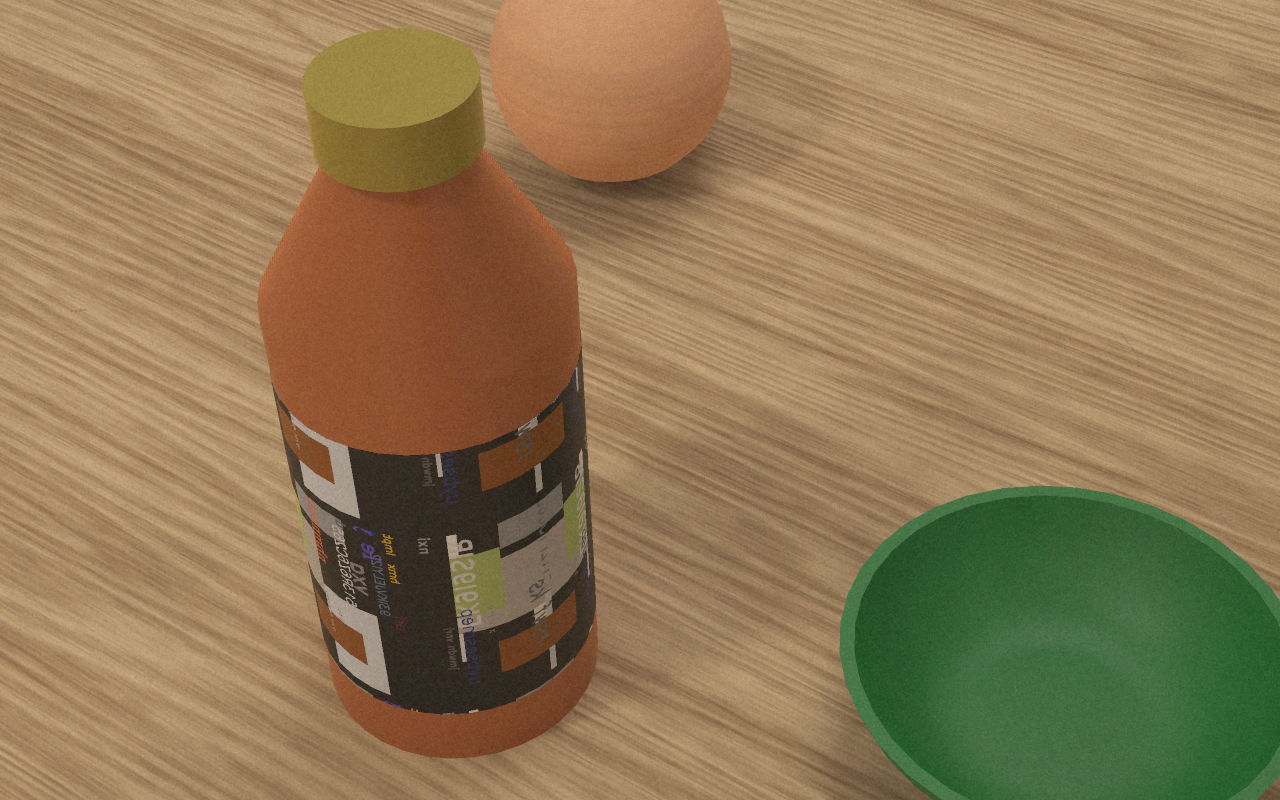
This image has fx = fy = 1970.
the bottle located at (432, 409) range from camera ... 34.5 centimeters
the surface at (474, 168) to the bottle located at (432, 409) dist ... 4.3 centimeters
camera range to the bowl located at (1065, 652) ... 42.5 centimeters
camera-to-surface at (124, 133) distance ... 58.1 centimeters
